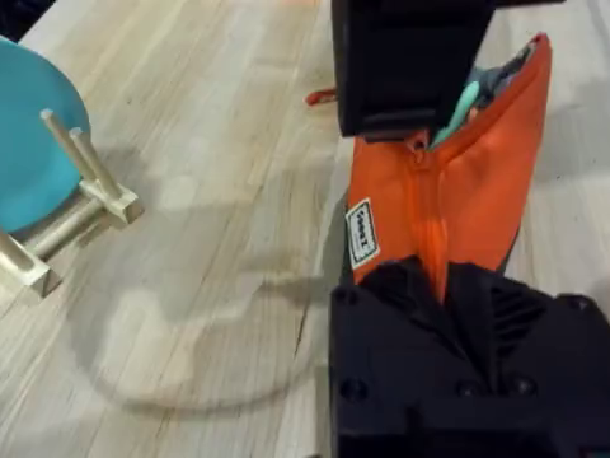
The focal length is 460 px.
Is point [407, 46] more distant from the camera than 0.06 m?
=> Yes.
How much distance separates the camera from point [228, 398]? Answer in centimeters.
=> 24.3 cm.
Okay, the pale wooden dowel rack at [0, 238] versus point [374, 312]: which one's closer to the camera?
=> Point [374, 312].
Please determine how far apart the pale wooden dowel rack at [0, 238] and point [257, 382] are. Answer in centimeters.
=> 15.7 cm.
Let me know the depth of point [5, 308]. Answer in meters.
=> 0.280 m.
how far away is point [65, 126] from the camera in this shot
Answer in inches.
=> 11.5 in.
